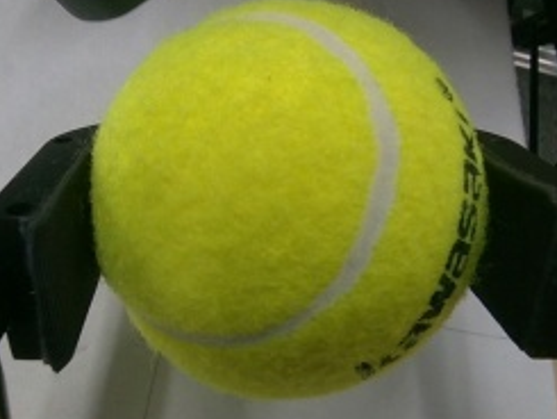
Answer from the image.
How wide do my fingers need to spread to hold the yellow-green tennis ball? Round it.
About 0.06 metres.

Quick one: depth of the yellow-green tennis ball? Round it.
About 0.07 metres.

